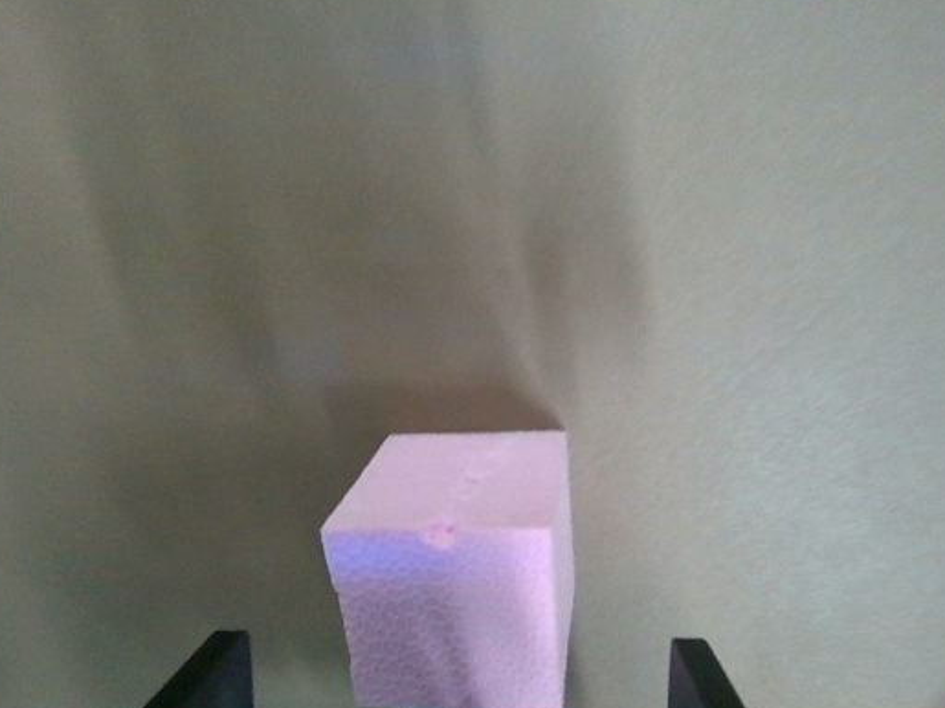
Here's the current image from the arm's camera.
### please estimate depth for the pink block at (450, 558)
169 mm

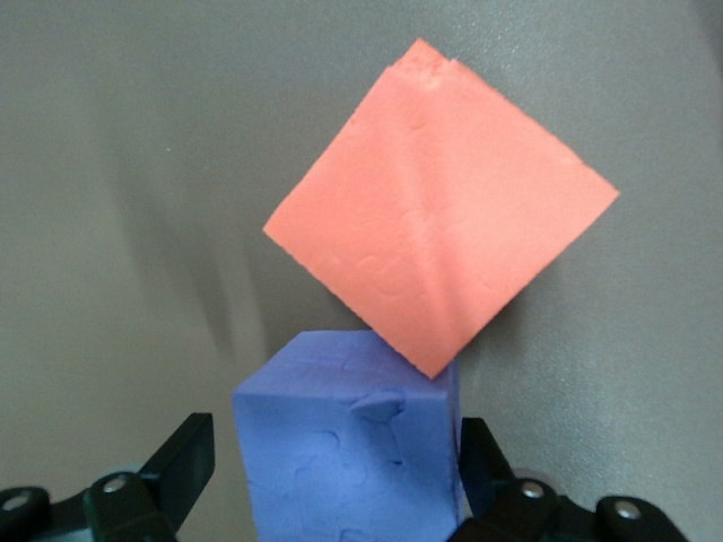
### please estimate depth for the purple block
117 mm

